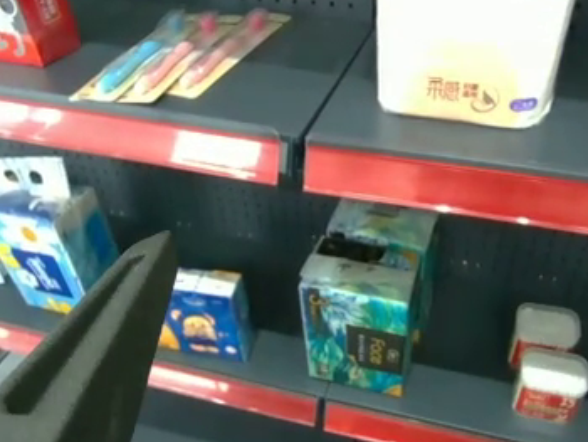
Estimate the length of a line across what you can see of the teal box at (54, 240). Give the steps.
Physical size ≈ 15.5 cm
Endpoints: (7, 267), (102, 213)
Apparent size = √((102 - 7)² + (267 - 213)²) = 109 px
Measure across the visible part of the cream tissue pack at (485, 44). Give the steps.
Physical size ≈ 15.1 cm
Endpoints: (378, 44), (561, 44)
Apparent size = 561 - 378 = 183 px
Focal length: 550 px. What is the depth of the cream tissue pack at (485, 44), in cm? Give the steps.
Distance from the camera = focal length × physical size / apparent size = 550 × 15.1 / 183 = 45.4 cm
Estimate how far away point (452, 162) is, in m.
0.456
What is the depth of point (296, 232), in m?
0.865
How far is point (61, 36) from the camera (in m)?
0.590
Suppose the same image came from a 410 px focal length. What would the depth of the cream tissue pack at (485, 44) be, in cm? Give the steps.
Distance from the camera = focal length × physical size / apparent size = 410 × 15.1 / 183 = 33.8 cm
